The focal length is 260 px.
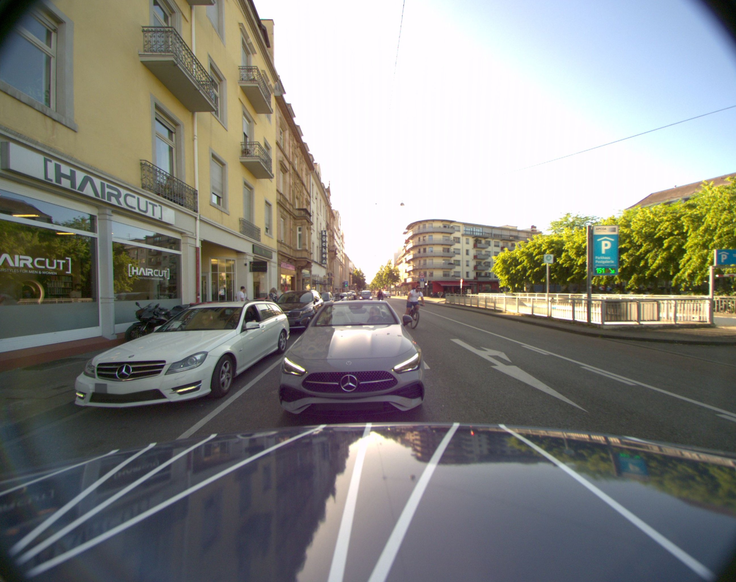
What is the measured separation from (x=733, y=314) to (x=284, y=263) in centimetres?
2730

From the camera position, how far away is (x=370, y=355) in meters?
3.18

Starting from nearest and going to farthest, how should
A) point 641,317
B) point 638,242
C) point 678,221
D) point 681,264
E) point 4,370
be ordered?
point 4,370, point 641,317, point 681,264, point 678,221, point 638,242

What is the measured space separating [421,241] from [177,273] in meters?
56.0

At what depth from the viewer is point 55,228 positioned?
5.72m

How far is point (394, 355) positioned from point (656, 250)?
79.5ft

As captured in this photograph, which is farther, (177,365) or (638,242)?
(638,242)

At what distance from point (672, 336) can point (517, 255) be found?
24808 millimetres

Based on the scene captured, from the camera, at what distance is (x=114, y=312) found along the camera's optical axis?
279 inches

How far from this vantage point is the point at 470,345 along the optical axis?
760cm

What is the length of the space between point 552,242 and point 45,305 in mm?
35825

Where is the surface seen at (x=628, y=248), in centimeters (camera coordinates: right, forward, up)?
(1927, 1923, 338)

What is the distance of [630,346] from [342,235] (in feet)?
219

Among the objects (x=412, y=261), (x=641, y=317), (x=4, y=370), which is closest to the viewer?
(x=4, y=370)

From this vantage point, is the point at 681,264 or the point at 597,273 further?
the point at 681,264

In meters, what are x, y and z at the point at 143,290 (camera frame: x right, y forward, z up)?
(-9.78, 11.19, 0.16)

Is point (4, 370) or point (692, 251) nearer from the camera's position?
point (4, 370)

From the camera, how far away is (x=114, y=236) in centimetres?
699

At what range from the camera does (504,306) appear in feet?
53.8

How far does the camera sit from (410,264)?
237 ft

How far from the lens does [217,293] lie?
13.4 meters

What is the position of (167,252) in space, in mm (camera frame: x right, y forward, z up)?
(-7033, 9000, 1439)

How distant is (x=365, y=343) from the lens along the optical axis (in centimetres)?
365
